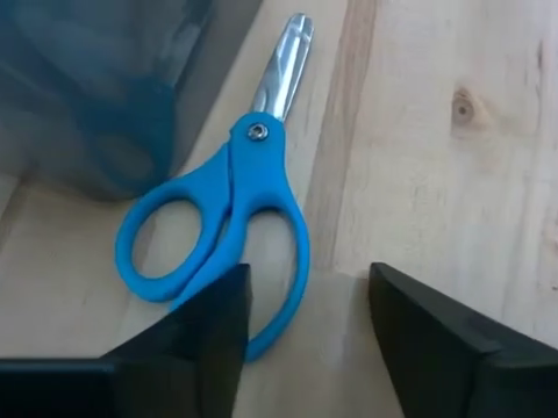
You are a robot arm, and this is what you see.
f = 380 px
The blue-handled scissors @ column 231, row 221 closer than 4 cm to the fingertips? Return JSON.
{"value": true}
